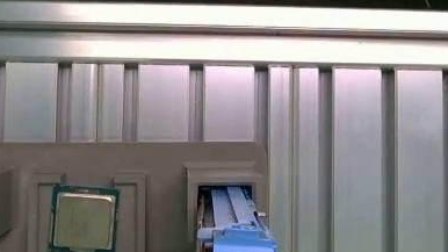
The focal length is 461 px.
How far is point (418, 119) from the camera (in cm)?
28.7
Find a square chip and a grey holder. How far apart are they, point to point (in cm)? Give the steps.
Square chip: at (82, 220), depth ≈ 25.3 cm
Grey holder: at (152, 165), depth ≈ 26.9 cm
Difference in the image plane ≈ 4.6 cm
Depth difference = 26.9 - 25.3 = 1.6 cm
Distance = √(difference in the image plane² + depth difference²) = √(4.6² + 1.6²) = 4.9 cm
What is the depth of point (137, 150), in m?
0.269
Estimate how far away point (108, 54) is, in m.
0.278
